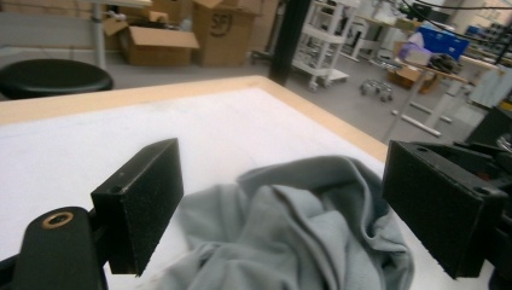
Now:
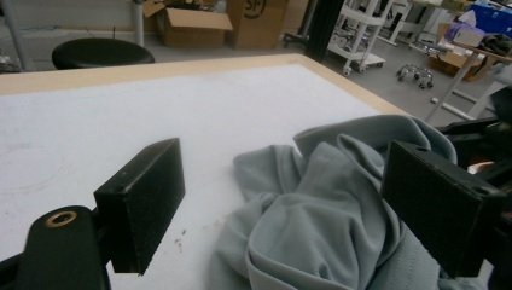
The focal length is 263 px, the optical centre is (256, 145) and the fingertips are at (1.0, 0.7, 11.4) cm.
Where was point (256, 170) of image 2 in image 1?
[201, 214]
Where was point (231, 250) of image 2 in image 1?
out of view
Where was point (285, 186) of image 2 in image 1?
[230, 231]
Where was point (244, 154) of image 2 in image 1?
[189, 195]
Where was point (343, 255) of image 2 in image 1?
out of view
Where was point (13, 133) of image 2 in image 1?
out of view
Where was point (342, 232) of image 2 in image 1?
out of view
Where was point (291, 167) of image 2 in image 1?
[236, 210]
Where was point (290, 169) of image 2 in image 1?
[235, 212]
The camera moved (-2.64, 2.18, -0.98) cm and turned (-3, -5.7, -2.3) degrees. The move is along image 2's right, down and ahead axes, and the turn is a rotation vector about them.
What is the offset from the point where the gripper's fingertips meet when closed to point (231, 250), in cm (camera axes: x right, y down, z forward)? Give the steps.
Match in image 1: out of view, so can't triangulate
Depth by eye: about 18.6 cm
Right of the camera = (x - centre x) * depth / focal length = (231 - 256) * 18.6 / 263 = -1.8 cm
Down from the camera = (y - centre y) * depth / focal length = (250 - 145) * 18.6 / 263 = 7.4 cm
Offset = (right, down, depth) - fingertips = (-1.8, 7.4, 18.6) - (1.0, 0.7, 11.4) = (-2.8, 6.7, 7.2) cm
Between the fingers? no
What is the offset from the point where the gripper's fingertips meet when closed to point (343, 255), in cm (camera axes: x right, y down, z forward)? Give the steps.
Match in image 1: out of view, so can't triangulate
Depth by eye: about 13.6 cm
Right of the camera = (x - centre x) * depth / focal length = (343 - 256) * 13.6 / 263 = 4.5 cm
Down from the camera = (y - centre y) * depth / focal length = (255 - 145) * 13.6 / 263 = 5.7 cm
Offset = (right, down, depth) - fingertips = (4.5, 5.7, 13.6) - (1.0, 0.7, 11.4) = (3.5, 5.0, 2.2) cm
Between the fingers? no
